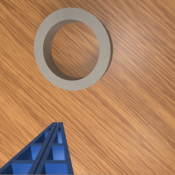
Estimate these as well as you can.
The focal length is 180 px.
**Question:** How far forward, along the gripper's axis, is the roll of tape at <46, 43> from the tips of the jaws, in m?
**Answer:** 0.113

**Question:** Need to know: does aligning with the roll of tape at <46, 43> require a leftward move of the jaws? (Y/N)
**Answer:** Y

